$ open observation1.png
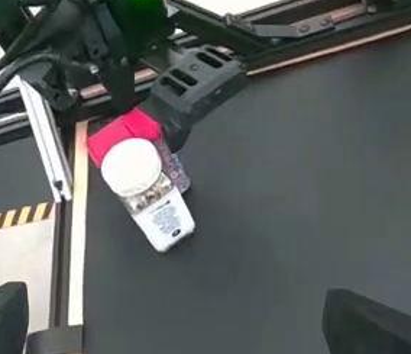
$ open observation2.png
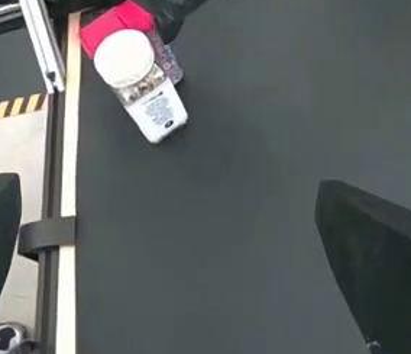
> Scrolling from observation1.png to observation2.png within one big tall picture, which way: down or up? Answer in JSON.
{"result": "down"}
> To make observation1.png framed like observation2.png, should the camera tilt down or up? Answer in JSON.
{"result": "down"}
